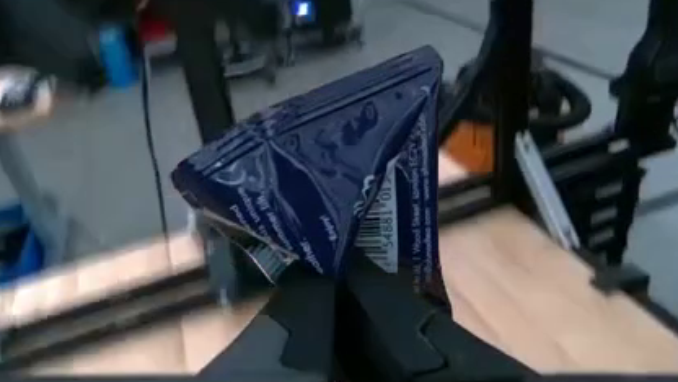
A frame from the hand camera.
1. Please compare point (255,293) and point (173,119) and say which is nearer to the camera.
That would be point (255,293).
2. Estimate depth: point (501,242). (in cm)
Close to 70.2 cm.
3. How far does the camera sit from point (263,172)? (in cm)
About 9.6 cm from the camera.
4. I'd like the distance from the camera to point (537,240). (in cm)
Point (537,240) sits about 69.8 cm away.
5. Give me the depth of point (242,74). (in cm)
Its depth is about 372.1 cm.
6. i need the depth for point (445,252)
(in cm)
Roughly 69.9 cm.
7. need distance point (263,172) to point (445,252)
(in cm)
That's roughly 62.6 cm.
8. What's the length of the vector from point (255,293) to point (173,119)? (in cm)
That's roughly 293.6 cm.
